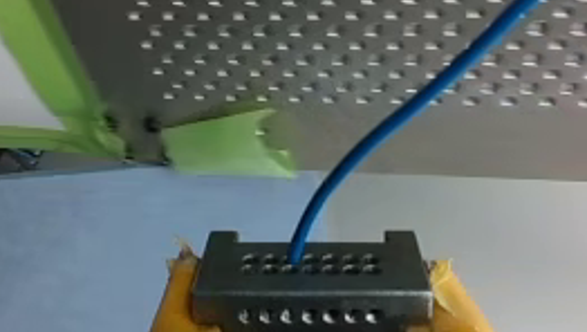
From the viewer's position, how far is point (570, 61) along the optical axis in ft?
1.143

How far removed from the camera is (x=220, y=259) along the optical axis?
123 millimetres

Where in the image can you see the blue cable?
(473,52)

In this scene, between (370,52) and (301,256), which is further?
(370,52)

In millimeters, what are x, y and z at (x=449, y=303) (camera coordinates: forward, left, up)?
(117, -27, -24)

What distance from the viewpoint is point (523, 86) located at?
36.5 centimetres

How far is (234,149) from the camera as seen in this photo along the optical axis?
0.430 meters

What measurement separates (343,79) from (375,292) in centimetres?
28.0

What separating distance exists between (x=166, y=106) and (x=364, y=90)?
0.420 feet

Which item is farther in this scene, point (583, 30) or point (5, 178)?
point (5, 178)

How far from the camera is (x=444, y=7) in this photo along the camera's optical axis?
0.334m

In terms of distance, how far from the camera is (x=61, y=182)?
0.491 meters

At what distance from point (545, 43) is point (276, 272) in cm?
26.8

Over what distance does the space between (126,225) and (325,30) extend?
0.247m

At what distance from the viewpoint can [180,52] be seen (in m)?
0.390

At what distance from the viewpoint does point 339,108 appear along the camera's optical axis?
40.3 centimetres

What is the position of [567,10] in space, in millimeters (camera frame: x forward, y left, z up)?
(327, -132, 75)

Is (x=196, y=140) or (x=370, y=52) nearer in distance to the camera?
(x=370, y=52)
